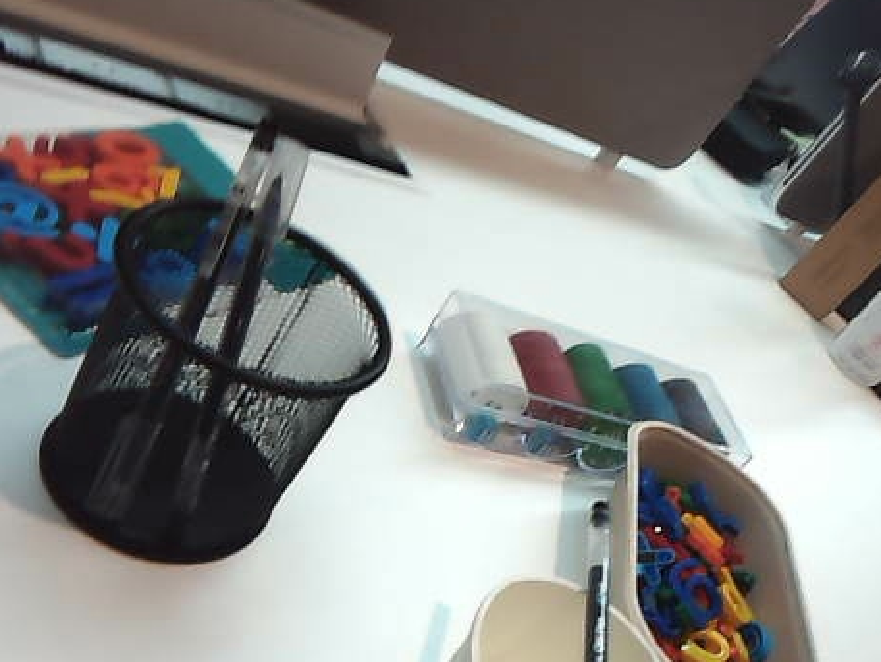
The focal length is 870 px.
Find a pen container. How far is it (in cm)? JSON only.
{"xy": [193, 417], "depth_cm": 27.4}
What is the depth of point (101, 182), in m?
0.412
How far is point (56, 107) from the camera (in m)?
0.452
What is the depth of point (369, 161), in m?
0.619
